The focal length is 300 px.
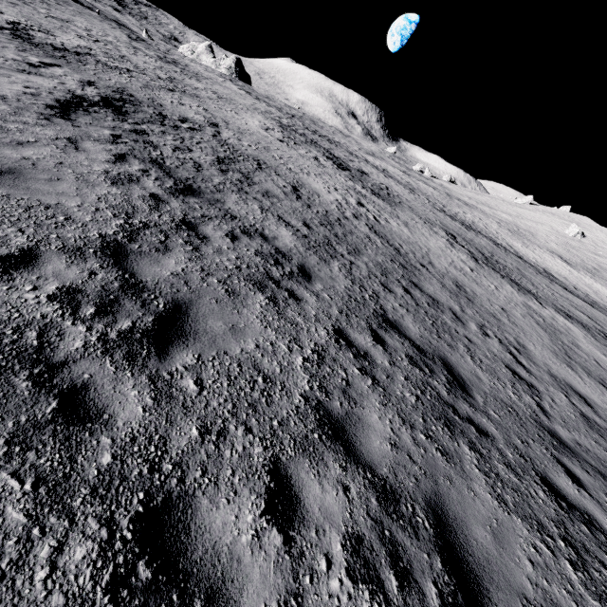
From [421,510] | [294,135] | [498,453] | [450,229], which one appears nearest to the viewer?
[421,510]

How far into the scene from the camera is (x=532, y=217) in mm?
70000

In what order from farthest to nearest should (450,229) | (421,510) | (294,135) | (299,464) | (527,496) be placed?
(294,135) > (450,229) > (527,496) > (421,510) > (299,464)

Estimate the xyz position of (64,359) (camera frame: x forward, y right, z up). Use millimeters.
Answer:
(2936, -2307, -546)

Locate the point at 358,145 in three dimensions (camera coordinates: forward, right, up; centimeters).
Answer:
(7619, 1369, 3964)

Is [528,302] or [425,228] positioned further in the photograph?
[425,228]

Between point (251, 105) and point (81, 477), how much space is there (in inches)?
1822

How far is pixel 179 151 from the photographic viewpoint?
1123 cm

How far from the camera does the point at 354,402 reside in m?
4.33

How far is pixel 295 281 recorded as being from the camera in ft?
22.4

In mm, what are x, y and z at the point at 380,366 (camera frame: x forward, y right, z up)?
(5473, 1394, -1137)

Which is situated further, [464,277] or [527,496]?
[464,277]

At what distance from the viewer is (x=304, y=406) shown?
151 inches

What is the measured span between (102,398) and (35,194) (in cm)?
432

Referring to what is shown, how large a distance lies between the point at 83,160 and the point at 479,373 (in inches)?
416

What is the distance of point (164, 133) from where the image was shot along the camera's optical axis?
1229 cm

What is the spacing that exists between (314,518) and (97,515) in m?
1.74

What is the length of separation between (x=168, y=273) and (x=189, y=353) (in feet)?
5.79

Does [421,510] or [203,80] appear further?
[203,80]

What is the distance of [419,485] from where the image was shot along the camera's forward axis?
3635mm

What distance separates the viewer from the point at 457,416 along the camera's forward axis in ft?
17.4

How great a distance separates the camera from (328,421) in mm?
3814

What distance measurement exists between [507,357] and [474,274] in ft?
28.5
